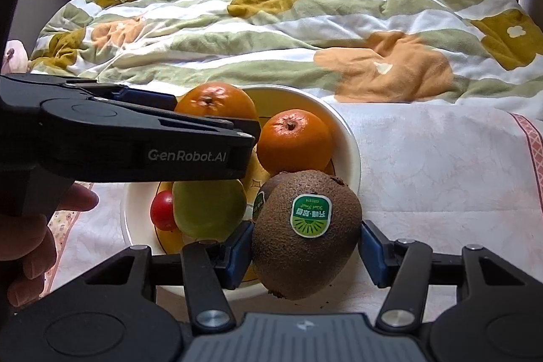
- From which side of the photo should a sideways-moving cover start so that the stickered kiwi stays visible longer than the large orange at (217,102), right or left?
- left
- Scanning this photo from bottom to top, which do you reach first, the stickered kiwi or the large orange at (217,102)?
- the stickered kiwi
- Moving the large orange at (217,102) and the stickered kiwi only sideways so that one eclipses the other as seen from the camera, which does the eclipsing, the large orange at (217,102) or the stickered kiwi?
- the stickered kiwi
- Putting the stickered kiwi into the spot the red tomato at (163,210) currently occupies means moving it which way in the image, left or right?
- left
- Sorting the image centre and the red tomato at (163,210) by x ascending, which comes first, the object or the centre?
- the object
